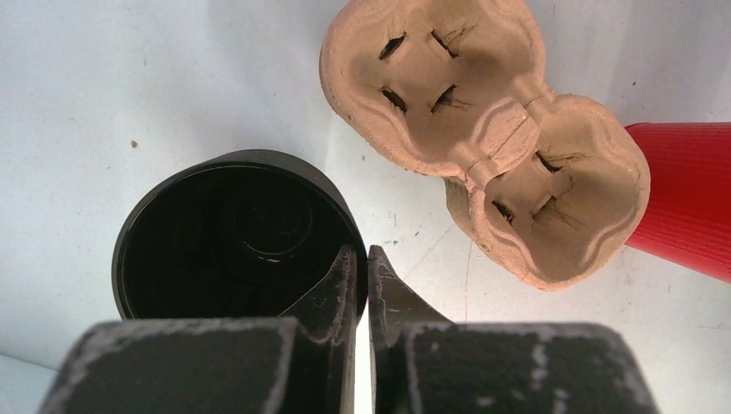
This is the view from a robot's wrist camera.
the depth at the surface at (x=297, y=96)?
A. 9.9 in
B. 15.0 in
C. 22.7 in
A
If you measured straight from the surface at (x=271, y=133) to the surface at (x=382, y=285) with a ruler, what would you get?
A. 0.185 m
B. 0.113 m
A
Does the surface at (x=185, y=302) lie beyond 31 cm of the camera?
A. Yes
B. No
B
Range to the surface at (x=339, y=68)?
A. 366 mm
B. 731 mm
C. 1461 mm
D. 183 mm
D
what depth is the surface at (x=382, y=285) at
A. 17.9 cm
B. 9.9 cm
B
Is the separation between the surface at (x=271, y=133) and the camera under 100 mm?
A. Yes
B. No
B
